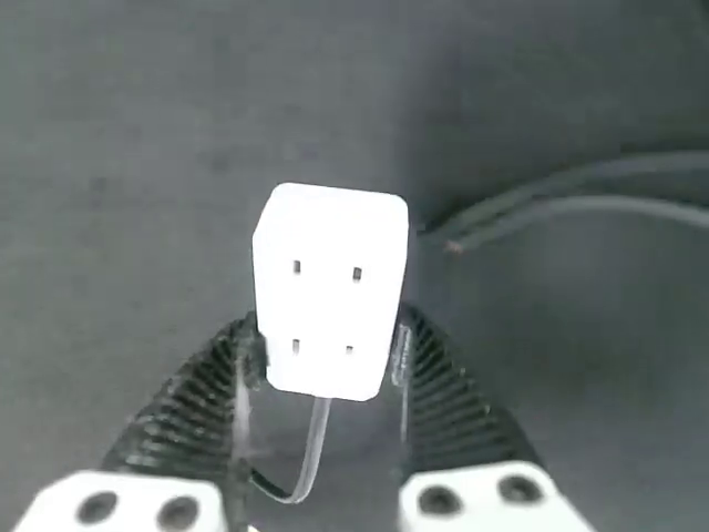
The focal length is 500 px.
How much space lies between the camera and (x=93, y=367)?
0.685 ft

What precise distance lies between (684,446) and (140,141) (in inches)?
9.38

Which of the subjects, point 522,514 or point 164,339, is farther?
point 164,339

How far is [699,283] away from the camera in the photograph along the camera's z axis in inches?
6.84

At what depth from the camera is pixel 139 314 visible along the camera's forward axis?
0.193m

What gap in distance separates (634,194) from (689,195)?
0.017 m

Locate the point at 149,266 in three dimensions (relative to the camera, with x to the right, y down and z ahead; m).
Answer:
(-0.072, 0.003, 0.182)

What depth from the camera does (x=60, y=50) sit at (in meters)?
0.148

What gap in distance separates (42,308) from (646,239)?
0.219m

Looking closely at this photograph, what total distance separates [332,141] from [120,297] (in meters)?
0.102

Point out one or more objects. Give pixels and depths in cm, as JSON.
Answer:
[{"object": "socket block", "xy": [329, 278], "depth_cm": 11.1}]

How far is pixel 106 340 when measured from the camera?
20.1cm

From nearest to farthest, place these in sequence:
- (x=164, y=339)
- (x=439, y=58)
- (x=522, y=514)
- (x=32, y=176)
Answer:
(x=522, y=514)
(x=439, y=58)
(x=32, y=176)
(x=164, y=339)

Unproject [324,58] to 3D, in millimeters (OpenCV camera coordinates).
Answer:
(-7, -57, 144)

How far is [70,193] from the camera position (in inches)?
6.70

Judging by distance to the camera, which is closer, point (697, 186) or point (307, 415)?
point (697, 186)

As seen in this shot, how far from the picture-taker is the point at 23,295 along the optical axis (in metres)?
0.193

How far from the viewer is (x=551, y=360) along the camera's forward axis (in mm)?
191
